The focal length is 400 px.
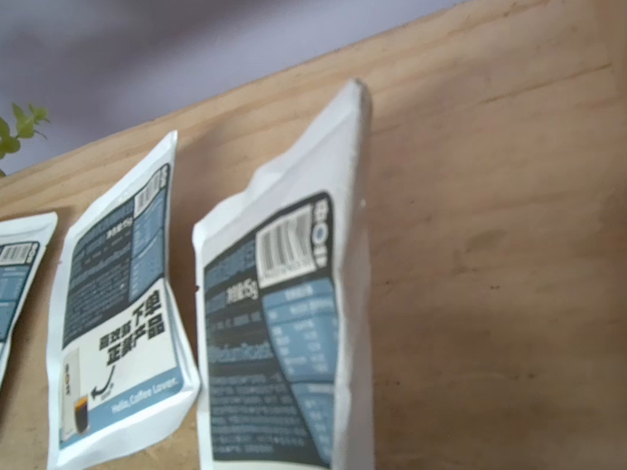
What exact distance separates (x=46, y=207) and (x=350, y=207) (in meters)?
0.25

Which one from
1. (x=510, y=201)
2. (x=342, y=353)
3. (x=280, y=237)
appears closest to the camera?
(x=342, y=353)

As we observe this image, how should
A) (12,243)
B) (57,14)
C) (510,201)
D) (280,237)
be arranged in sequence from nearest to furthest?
(280,237)
(510,201)
(12,243)
(57,14)

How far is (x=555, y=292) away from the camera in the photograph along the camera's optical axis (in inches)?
4.35

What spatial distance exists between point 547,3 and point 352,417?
0.15m

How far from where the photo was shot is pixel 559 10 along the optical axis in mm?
147

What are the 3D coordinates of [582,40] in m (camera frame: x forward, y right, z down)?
(0.137, 0.090, -0.059)

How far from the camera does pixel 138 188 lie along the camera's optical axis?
0.18 metres

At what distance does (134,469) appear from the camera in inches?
5.90

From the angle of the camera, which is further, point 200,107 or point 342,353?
point 200,107

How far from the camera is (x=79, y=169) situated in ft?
0.85

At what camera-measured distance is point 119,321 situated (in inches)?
6.27

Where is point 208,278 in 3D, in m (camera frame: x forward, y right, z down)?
(0.129, -0.033, 0.014)

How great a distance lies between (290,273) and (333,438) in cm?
3.8

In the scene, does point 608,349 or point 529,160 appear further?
point 529,160

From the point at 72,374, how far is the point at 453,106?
0.602 ft

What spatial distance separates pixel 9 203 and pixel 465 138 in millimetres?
301

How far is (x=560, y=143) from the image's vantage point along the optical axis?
0.411ft

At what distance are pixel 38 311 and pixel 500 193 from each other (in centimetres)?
23.6

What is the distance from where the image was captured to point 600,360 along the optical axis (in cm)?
10.1

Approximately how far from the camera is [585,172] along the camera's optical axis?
4.66 inches

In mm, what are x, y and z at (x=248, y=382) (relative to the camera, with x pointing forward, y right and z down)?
(108, -18, 39)

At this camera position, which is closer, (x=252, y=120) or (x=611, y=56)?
(x=611, y=56)
